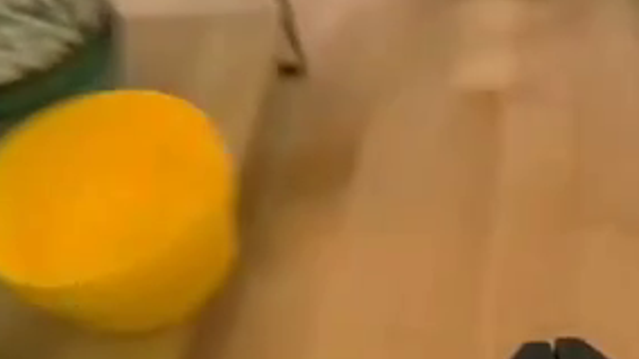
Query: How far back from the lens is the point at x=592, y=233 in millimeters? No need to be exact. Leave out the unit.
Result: 436
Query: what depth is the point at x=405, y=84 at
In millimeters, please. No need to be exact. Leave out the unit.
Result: 560
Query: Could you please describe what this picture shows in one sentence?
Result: A blurry close-up shows a rounded yellow object, which looks like a bowl or cup, on a light brown surface, with part of a dark green item behind it and a small dark gripper tip at the bottom edge.
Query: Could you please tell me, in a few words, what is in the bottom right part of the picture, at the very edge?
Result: The dark tip of the gripper
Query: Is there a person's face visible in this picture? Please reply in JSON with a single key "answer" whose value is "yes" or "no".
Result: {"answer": "no"}
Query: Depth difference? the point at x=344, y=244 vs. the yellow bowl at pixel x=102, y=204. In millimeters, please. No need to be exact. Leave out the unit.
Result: 64
